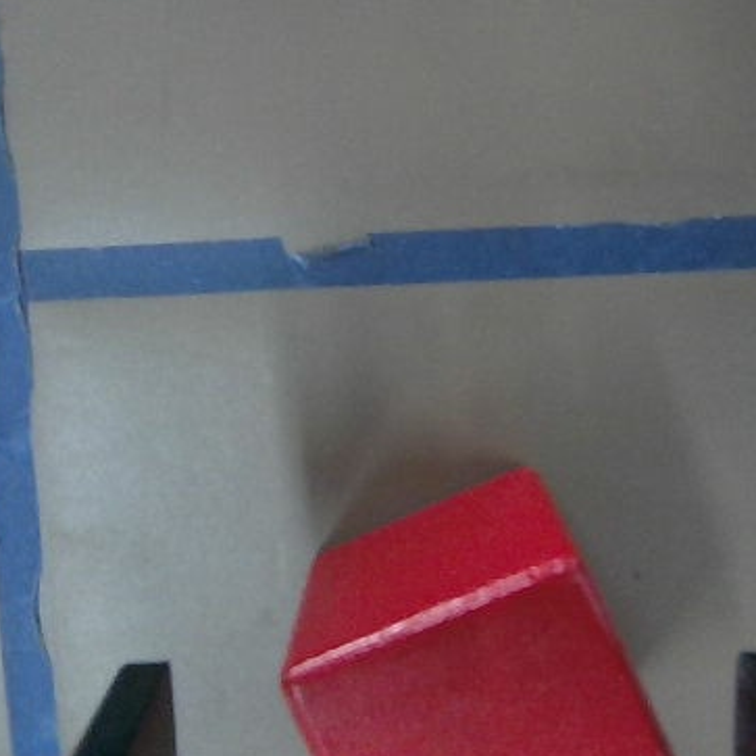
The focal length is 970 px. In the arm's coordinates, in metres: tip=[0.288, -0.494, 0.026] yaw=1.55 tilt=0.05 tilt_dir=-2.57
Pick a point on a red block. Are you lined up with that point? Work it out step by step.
Red block: pixel (463, 692)
Going straight down, the gripper lands at: (448, 681)
Error right in the image ≈ 0.001 m
Error up in the image ≈ 0.006 m
Image right, in the arm's axes = (cos(yaw), sin(yaw)) = (cos(1.55), sin(1.55)) = (0.021, 1.000)
Image up, in the arm's axes = (-sin(yaw), cos(yaw)) = (-1.000, 0.021)
Move = error right * image right + error up * image up = 0.001 * (0.021, 1.000) + 0.006 * (-1.000, 0.021) = (-0.006, 0.001) m
Goal = tip + move = (0.288, -0.494) + (-0.006, 0.001) = (0.282, -0.493) m
Length of the move = sqrt((-0.006)^2 + 0.001^2) = 0.006 m
Lined up (within 0.02 m)? 0.006 < 0.02, so yes
